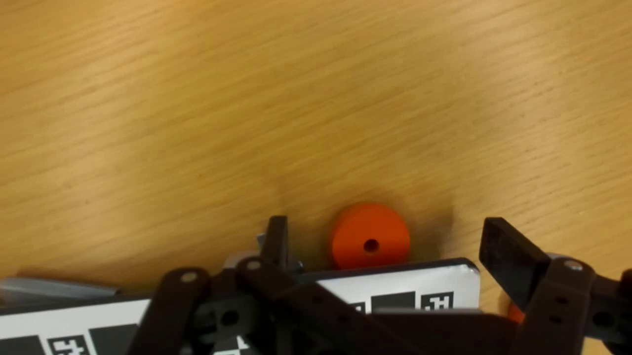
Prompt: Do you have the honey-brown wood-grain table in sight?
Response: Yes.

